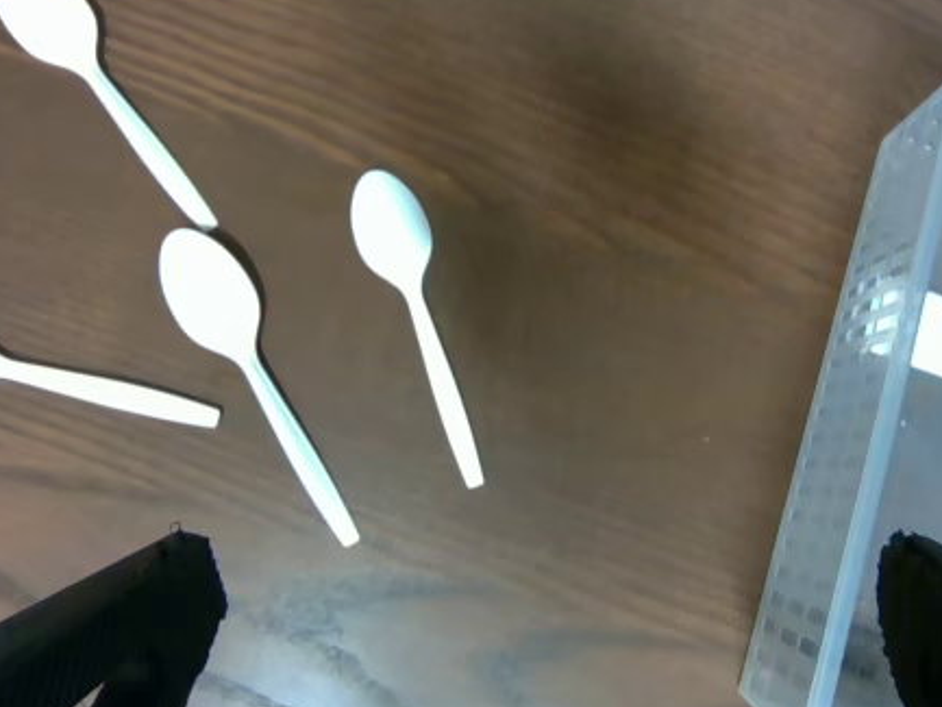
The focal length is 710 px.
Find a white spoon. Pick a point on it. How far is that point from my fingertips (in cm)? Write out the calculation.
Where the fingertips would meet: at (532, 575), depth: about 9.5 cm
White spoon: at (392, 233), depth: about 35.8 cm
Forward = object depth - fingertip depth = 35.8 - 9.5 = 26.3 cm
Right of the fingertips: about -7.4 cm
Down from the fingertips: about -8.0 cm
Distance = sqrt(forward^2 + right^2 + down^2) = sqrt(26.3^2 + (-7.4)^2 + (-8.0)^2) = 28.5 cm
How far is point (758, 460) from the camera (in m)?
0.367
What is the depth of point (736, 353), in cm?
37.6
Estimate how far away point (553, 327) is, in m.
0.364
